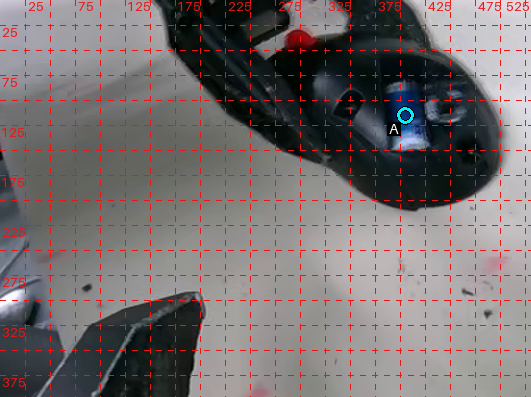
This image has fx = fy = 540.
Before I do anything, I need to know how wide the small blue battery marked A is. 12 mm
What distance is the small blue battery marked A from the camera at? 177 mm
